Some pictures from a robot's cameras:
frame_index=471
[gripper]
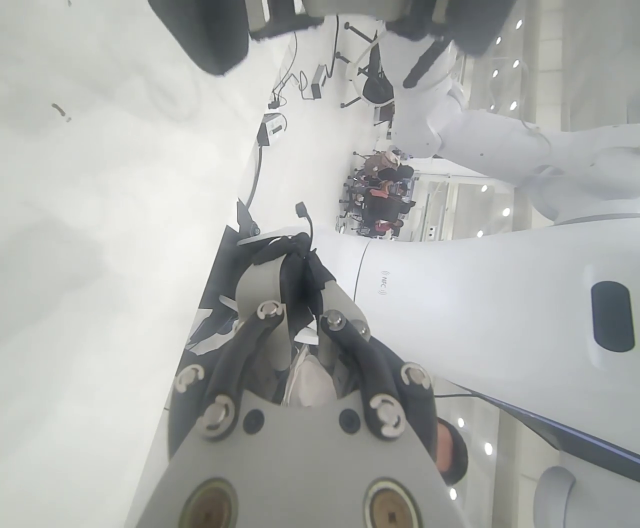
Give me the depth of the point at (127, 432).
10 inches
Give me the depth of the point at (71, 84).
7 inches
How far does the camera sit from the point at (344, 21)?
91 inches
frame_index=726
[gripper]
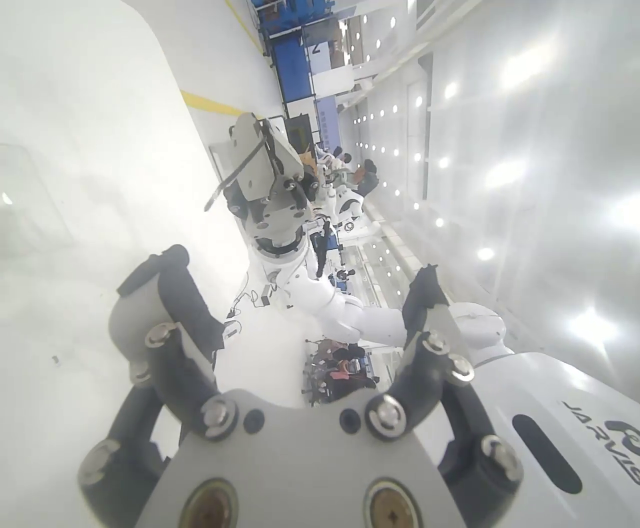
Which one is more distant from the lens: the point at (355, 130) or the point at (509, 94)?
the point at (355, 130)
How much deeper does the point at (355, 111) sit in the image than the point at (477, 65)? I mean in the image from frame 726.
104 inches
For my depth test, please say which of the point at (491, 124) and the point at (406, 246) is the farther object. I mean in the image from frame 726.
the point at (406, 246)
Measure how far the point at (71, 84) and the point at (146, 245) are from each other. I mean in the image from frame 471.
6 inches
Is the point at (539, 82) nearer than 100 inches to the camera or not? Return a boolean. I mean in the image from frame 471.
false
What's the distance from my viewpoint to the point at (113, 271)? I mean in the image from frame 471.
9 inches
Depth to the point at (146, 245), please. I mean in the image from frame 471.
10 inches
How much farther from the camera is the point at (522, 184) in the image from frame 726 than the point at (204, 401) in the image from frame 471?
138 inches
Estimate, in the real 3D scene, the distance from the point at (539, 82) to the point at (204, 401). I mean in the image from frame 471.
243 inches
